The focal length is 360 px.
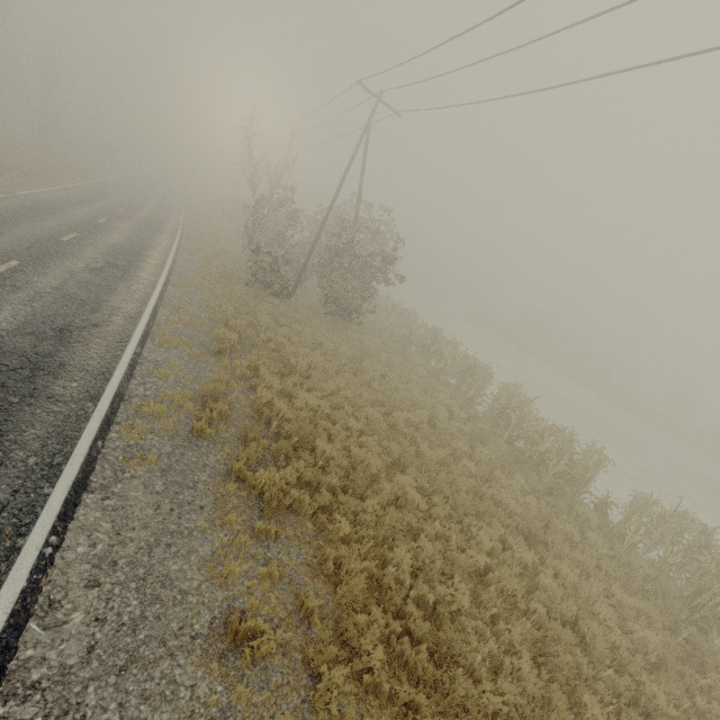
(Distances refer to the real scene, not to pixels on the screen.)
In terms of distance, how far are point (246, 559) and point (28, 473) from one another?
3.30 meters

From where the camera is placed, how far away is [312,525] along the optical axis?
6.69 meters

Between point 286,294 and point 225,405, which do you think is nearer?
point 225,405

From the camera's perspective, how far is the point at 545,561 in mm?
8484

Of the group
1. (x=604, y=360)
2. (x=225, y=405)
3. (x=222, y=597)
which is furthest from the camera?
(x=604, y=360)

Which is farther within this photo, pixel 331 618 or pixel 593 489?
pixel 593 489

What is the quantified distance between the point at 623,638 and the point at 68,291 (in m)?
15.7

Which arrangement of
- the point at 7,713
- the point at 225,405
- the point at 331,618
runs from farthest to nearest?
1. the point at 225,405
2. the point at 331,618
3. the point at 7,713

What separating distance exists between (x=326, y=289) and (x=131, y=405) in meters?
13.2

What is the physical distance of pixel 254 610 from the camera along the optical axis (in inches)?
180

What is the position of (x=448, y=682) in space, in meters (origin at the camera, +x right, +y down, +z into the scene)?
(1.12, 4.09, 4.57)

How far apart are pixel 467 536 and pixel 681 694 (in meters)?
4.07

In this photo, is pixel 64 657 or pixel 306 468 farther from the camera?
pixel 306 468

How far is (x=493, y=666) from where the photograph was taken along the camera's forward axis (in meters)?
5.67

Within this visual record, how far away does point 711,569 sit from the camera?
356 inches

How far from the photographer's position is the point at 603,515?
10922 millimetres

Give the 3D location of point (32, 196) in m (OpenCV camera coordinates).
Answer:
(-17.04, -8.50, 18.70)

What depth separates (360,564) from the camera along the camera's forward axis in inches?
233

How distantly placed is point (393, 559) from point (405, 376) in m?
10.7

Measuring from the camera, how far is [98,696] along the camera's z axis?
138 inches

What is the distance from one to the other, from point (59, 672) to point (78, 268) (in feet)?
41.3

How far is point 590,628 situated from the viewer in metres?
6.90
